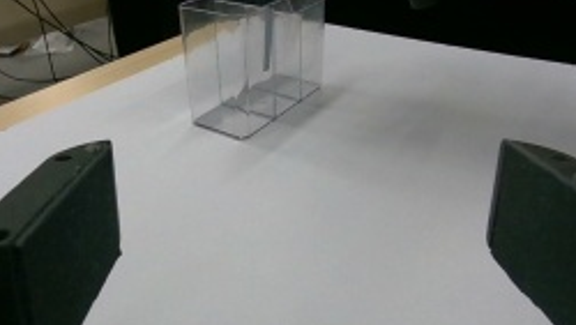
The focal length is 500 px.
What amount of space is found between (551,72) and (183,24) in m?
0.374

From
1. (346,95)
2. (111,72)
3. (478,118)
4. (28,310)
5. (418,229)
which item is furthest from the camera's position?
(111,72)

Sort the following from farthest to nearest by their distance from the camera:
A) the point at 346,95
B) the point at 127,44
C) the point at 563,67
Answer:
the point at 127,44
the point at 563,67
the point at 346,95

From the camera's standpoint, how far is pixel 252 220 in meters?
0.312

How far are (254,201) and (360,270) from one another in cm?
8.6

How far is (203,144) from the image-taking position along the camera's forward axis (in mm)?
391

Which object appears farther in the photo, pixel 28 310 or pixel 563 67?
pixel 563 67

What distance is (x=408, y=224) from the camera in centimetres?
31.0

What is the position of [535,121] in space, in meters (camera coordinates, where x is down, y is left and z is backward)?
(-0.035, -0.206, -0.425)

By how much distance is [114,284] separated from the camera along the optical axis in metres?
0.264

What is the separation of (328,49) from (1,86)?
6.224 ft

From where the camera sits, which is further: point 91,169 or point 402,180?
point 402,180

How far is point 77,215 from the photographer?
0.258 feet

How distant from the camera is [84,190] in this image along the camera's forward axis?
8.1 cm

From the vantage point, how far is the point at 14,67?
208.3 centimetres

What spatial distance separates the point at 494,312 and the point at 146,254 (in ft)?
0.608

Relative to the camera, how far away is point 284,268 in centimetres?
27.6

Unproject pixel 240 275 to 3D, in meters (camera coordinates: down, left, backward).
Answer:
(0.060, 0.026, -0.271)

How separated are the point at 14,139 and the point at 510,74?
0.465m

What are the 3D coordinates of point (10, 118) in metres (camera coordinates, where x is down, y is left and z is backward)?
(-0.042, 0.267, -0.463)

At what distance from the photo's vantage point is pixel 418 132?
1.333 ft

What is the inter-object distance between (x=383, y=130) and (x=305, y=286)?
0.185m
